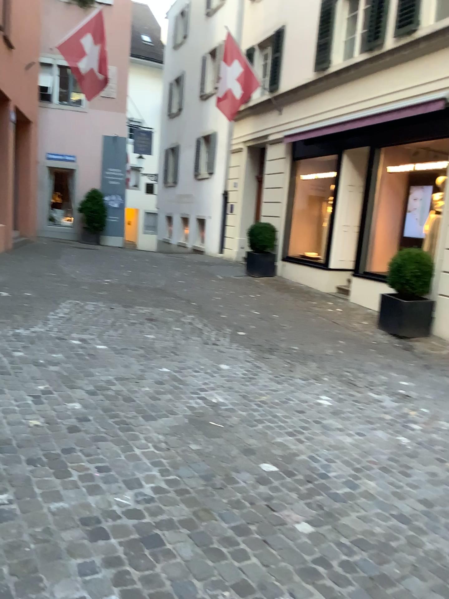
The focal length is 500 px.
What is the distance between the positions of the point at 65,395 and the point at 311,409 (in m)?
1.91

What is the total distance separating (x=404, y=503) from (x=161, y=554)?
1480 millimetres

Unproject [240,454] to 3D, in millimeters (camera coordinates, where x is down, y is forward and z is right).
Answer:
(963, 2971, 103)

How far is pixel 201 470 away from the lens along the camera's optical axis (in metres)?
2.67

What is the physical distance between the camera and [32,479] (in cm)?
229

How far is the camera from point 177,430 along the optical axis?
313 cm

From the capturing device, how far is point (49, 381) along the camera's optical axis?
3.59 meters

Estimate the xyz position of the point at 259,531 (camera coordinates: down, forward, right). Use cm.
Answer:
(106, 222, 16)

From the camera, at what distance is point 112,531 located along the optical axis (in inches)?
79.4

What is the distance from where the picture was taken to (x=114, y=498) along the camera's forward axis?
2.25 meters

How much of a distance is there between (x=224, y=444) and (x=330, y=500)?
0.73 meters

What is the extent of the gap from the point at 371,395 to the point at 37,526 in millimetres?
3474

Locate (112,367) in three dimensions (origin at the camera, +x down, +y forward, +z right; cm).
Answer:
(63, 420, -94)

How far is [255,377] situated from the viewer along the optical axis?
4.63 metres

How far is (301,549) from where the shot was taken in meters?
2.14

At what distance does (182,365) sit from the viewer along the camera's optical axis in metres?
4.62

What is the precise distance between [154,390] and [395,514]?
1.91 meters
